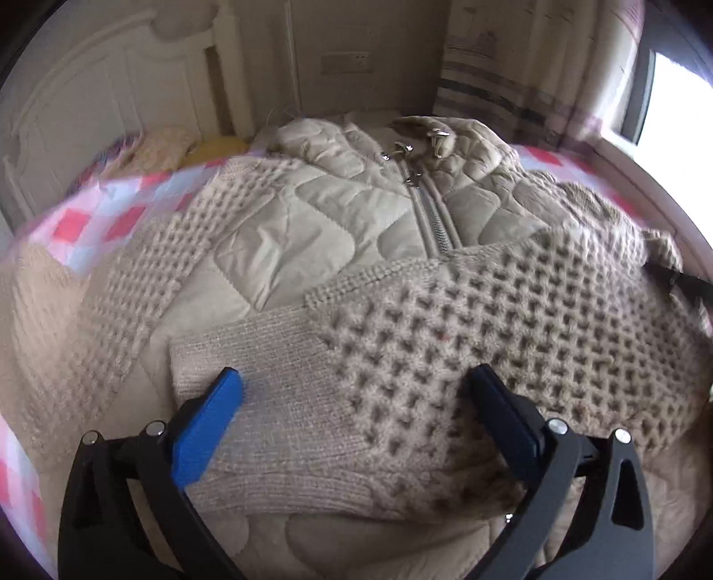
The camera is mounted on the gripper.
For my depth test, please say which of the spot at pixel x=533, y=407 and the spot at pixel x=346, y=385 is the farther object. The spot at pixel x=346, y=385 is further away.
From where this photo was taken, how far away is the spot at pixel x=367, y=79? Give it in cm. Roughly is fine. Close to 76 centimetres.
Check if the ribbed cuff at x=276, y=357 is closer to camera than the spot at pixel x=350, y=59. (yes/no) yes
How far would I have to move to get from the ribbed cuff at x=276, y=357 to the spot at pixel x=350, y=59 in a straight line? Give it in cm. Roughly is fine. ~101 centimetres
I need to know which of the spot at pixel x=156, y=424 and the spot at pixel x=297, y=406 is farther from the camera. the spot at pixel x=297, y=406
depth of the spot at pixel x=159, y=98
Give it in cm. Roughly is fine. 60 centimetres, roughly.
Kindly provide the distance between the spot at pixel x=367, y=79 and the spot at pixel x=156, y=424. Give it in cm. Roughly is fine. My estimate is 107 centimetres.
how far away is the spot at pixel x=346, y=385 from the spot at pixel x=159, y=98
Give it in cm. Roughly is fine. They're about 113 centimetres apart.
